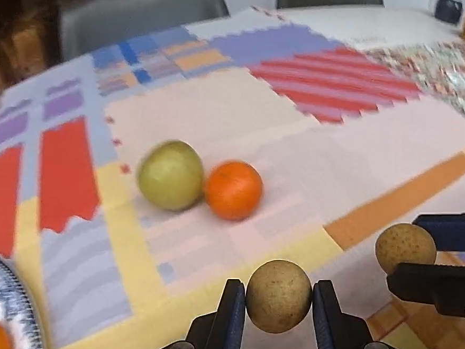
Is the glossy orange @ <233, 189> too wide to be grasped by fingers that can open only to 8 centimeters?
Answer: no
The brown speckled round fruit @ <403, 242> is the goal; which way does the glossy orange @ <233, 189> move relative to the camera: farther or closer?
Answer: closer
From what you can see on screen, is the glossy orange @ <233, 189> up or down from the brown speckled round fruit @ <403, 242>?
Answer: up
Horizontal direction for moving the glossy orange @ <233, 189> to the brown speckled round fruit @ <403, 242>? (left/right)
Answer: right
